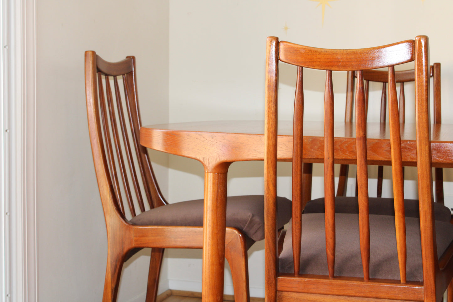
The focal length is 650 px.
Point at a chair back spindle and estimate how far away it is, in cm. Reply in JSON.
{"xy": [123, 140], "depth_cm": 207.1}
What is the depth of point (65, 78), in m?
2.06
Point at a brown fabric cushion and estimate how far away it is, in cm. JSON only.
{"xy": [236, 214], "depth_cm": 182.3}
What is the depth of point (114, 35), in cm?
236.0
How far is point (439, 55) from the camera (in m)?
2.48
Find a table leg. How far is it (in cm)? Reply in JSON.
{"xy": [214, 236], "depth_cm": 165.3}
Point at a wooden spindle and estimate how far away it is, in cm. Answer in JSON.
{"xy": [397, 171], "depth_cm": 140.1}
